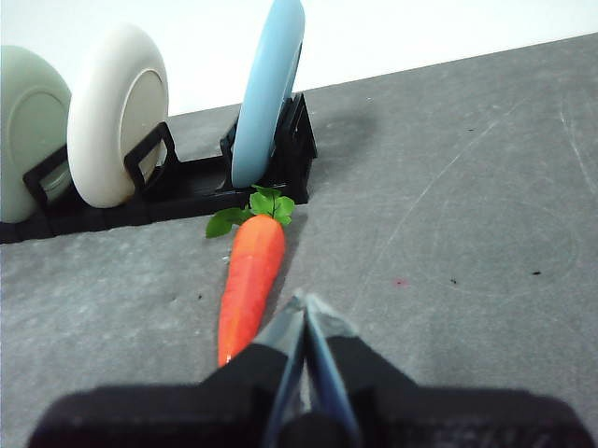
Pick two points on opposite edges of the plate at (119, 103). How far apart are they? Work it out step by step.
Physical size ≈ 17.0 cm
Edge pixels: (80, 194), (148, 36)
Size in the image = √((148 - 80)² + (194 - 36)²) = 172 px
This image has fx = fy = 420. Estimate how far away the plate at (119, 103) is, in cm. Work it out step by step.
Depth = focal length · physical size / size in the image = 420 · 17.0 / 172 = 41.5 cm
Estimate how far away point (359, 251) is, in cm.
33.9
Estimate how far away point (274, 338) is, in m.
0.098
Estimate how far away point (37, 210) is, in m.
0.475
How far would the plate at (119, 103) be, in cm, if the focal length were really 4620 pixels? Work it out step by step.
Depth = focal length · physical size / size in the image = 4620 · 17.0 / 172 = 456.6 cm
